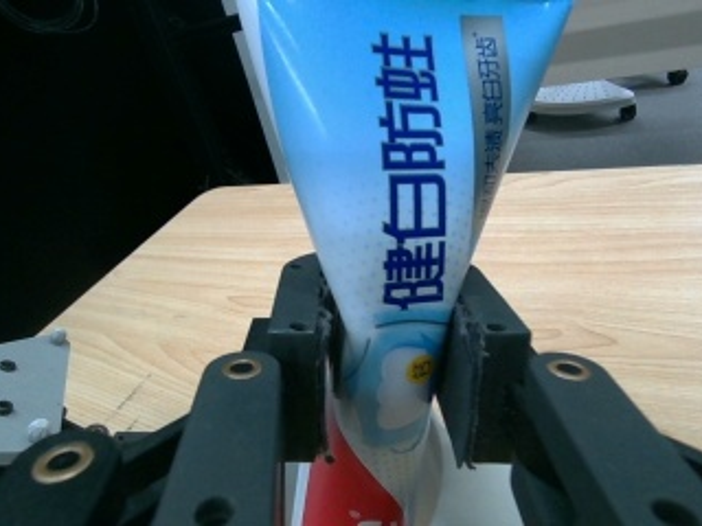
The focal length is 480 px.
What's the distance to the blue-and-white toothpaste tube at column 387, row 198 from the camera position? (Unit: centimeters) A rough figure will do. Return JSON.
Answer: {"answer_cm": 7}
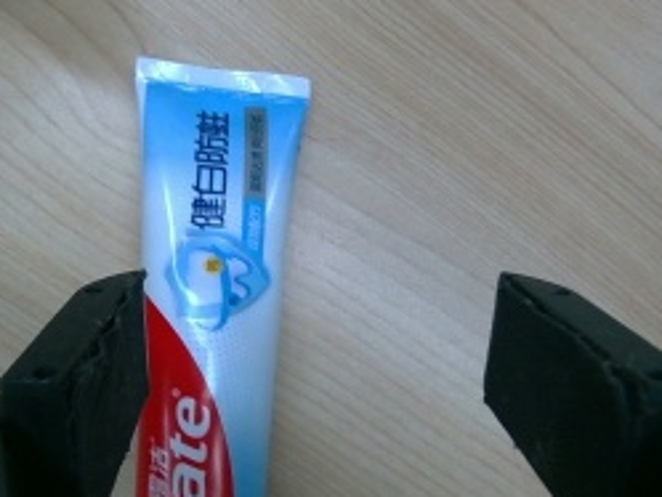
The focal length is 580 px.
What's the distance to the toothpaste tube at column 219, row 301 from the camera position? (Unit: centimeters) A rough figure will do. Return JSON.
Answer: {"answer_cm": 17}
